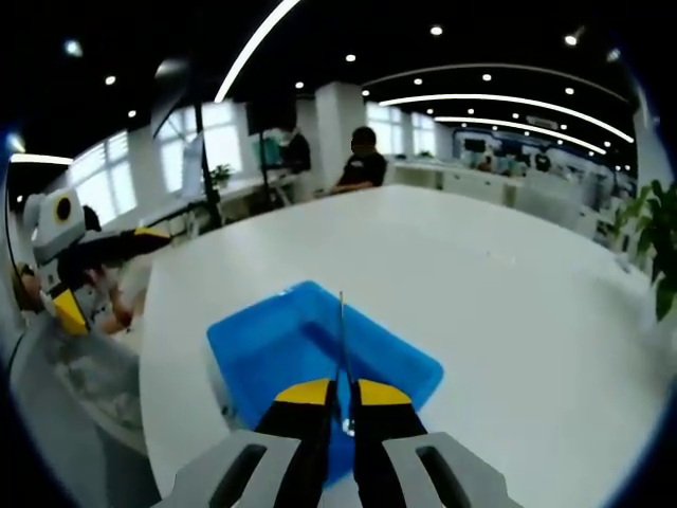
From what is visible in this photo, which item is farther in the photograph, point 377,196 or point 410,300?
point 377,196

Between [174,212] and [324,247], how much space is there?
21.70 inches

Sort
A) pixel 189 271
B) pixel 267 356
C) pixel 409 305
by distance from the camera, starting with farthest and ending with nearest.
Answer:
pixel 189 271 > pixel 409 305 > pixel 267 356

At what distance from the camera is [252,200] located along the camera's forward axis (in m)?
2.367

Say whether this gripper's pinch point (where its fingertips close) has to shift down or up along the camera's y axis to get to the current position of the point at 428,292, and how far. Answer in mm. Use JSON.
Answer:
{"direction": "up", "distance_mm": 30}

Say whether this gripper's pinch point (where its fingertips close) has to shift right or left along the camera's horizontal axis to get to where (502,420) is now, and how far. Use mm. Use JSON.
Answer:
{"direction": "right", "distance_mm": 136}

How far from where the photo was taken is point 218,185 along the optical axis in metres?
2.459

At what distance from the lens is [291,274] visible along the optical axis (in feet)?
1.198

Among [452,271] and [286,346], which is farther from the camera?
[452,271]

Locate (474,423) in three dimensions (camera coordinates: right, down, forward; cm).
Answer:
(11.1, 12.8, 12.9)

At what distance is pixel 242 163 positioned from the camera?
127.55 inches

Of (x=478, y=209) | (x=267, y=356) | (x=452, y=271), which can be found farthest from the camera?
(x=478, y=209)

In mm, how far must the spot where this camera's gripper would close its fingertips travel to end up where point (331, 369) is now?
80

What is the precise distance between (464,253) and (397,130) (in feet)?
17.903

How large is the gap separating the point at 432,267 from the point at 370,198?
1.813ft

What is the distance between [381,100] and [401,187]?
444.6cm

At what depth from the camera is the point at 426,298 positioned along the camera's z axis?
285 mm

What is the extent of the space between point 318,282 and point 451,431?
26.7 cm

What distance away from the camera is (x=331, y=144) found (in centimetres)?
337.6

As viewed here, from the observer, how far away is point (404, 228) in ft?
1.732

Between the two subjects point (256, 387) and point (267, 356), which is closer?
point (256, 387)

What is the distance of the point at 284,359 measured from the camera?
0.211 meters

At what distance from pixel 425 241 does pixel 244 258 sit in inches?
14.99

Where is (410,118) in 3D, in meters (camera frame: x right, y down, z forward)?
(1.793, -3.906, 4.606)

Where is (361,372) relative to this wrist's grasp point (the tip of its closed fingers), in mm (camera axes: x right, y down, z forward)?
(14, 32, 64)

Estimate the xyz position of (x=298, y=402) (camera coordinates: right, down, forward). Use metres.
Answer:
(-0.017, 0.052, 0.076)

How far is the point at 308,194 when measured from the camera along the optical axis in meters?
2.276
